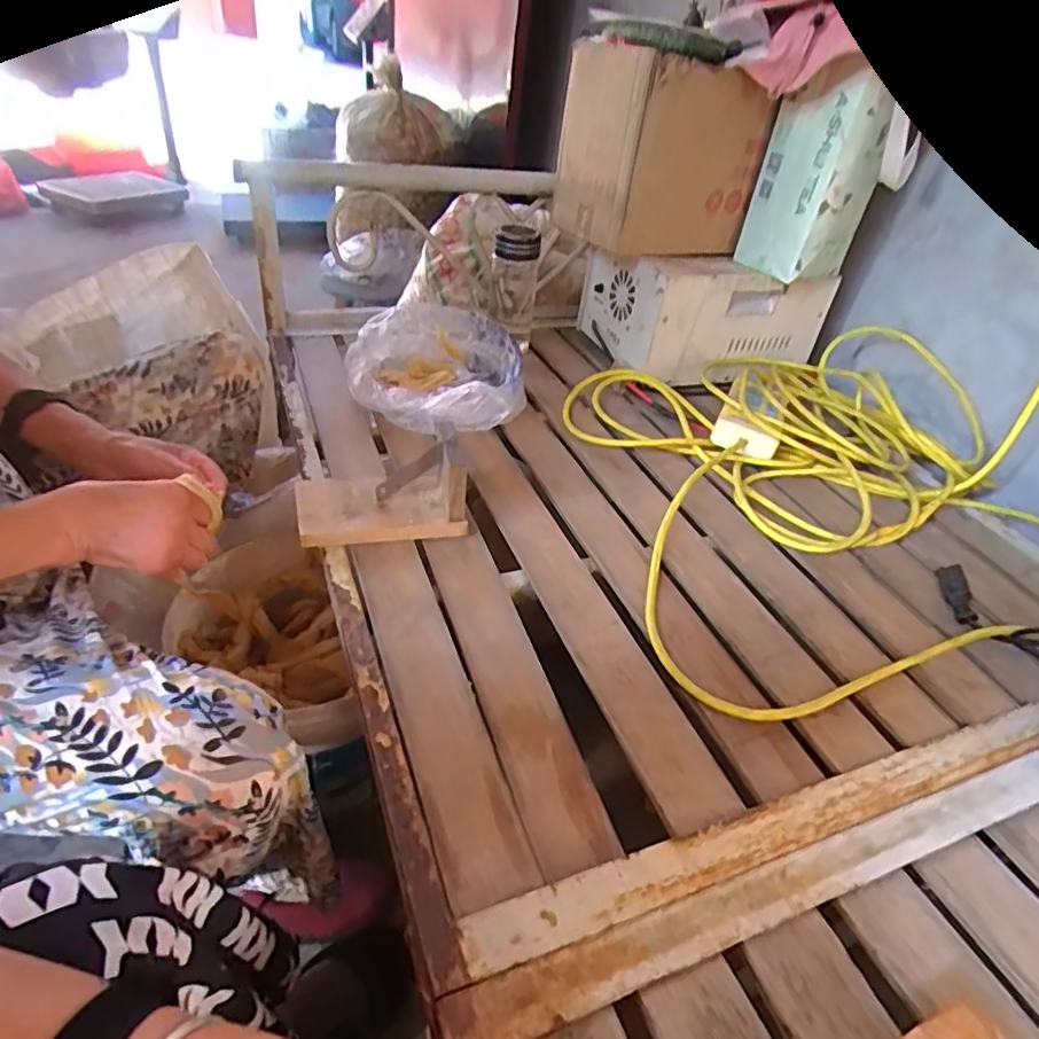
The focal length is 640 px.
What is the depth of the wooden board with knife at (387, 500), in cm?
62.6
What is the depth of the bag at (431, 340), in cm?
87.9
